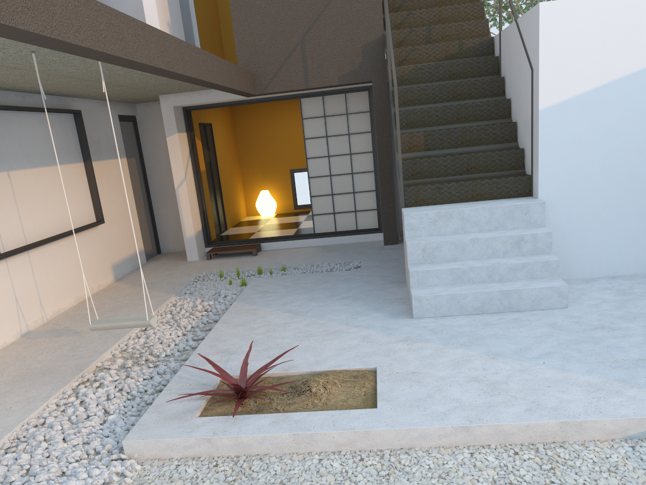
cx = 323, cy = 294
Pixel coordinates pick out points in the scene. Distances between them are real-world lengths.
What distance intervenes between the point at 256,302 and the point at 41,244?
2.16 metres

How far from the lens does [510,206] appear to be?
15.1ft

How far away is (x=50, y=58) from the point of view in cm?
379

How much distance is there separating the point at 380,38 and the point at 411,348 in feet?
14.0

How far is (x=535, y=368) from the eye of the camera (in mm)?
3277

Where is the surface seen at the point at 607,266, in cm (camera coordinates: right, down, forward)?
(247, -25, 484)

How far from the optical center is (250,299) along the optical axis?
5.35 m

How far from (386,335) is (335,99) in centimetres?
443

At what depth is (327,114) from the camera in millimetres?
7466

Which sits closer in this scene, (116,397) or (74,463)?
(74,463)

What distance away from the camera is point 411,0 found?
6.52 m

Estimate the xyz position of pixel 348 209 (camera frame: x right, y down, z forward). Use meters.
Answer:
(0.36, -1.19, 7.80)

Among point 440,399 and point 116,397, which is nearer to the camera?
point 440,399

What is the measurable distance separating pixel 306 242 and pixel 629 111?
440 cm

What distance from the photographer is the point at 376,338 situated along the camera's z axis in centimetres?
401

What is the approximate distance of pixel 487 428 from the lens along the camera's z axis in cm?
274

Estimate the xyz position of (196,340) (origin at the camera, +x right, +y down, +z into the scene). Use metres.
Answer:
(-1.07, 0.38, 4.71)

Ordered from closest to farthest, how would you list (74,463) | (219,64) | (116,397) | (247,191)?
1. (74,463)
2. (116,397)
3. (219,64)
4. (247,191)

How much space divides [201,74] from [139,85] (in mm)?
1539

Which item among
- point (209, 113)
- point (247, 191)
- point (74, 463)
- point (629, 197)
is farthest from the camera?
point (247, 191)

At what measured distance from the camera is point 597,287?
15.1 ft

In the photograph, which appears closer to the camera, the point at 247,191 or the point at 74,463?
the point at 74,463

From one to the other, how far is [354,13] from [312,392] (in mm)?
4953
